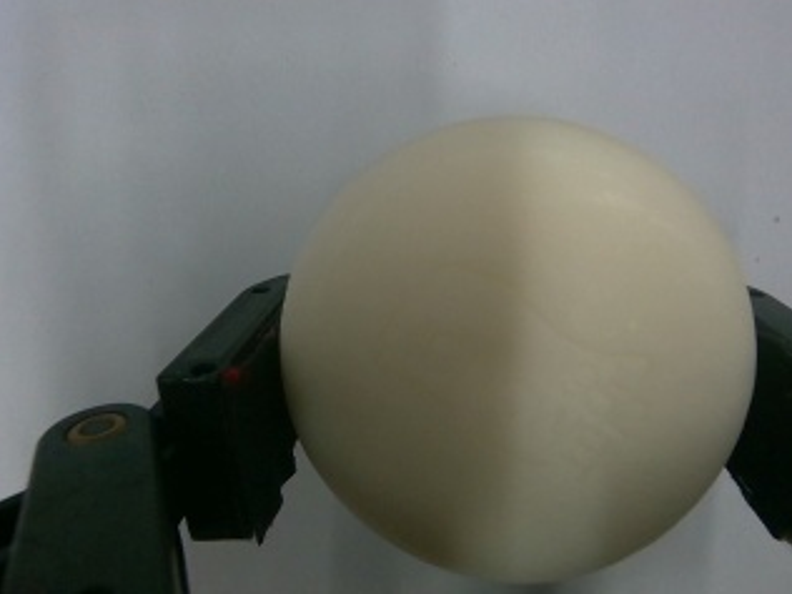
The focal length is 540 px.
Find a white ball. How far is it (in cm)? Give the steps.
Pixel: (520, 329)
Edges: (309, 244), (728, 454)
Span in the image = sqrt((728 - 309)^2 + (454 - 244)^2) = 469 px
Physical span: about 6.0 cm
Distance = focal length * physical span / span in the image = 540 * 6.0 / 469 = 6.9 cm
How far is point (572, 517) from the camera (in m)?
0.066
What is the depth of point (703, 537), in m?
0.113
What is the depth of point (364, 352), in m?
0.067
